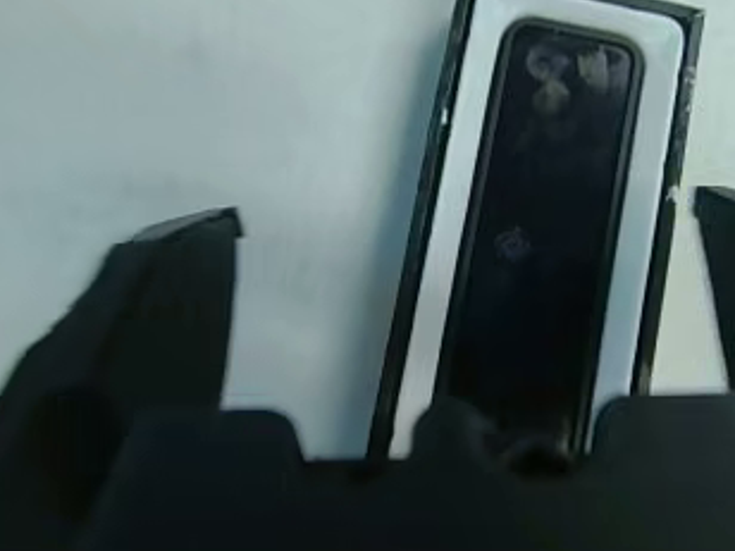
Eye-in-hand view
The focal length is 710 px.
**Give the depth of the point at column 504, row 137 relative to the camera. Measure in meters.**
0.143 meters

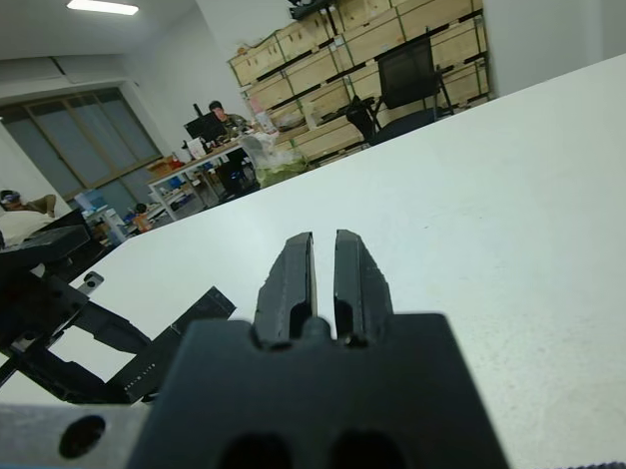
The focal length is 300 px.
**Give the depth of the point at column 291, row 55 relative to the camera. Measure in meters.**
2.404 meters

